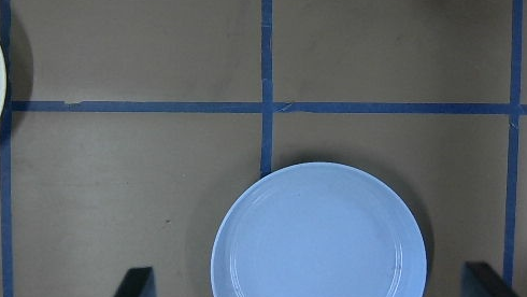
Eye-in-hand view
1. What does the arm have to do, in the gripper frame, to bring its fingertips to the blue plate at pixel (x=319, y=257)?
Right: 1.5 in; down: 5.2 in; forward: 12.2 in.
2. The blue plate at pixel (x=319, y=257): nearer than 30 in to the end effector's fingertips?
Yep.
